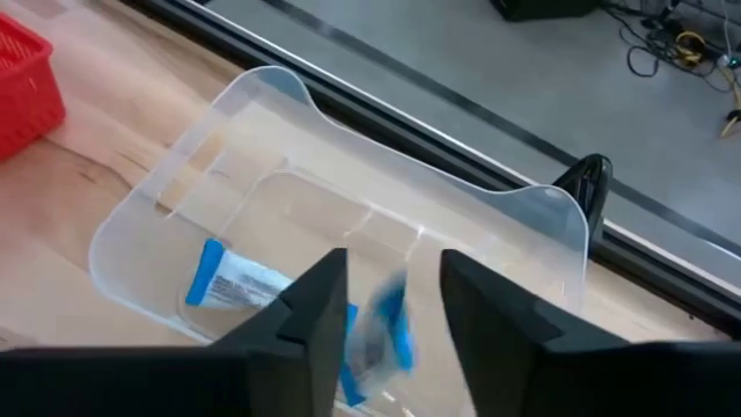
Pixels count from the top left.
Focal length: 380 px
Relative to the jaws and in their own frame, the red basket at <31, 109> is 214 millimetres left, 31 millimetres up and 134 millimetres forward.
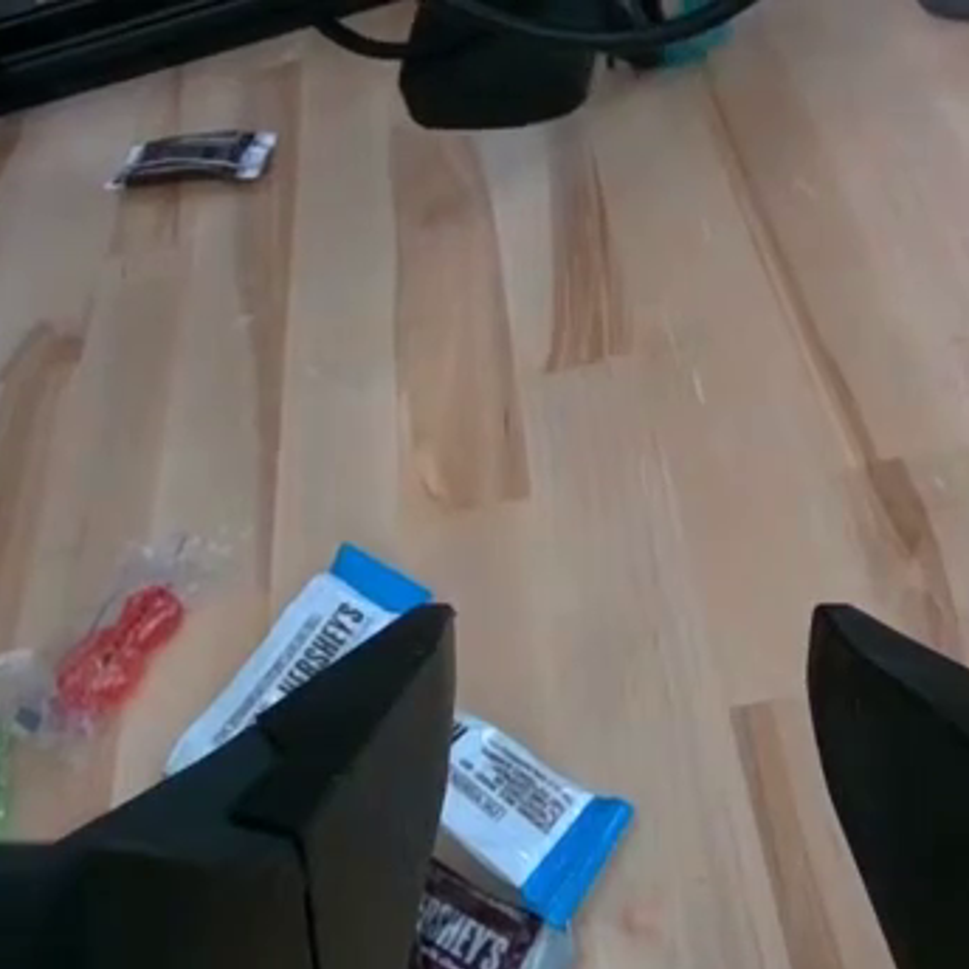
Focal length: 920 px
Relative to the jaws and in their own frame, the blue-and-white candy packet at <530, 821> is 19 millimetres left, 94 millimetres down and 84 millimetres forward.
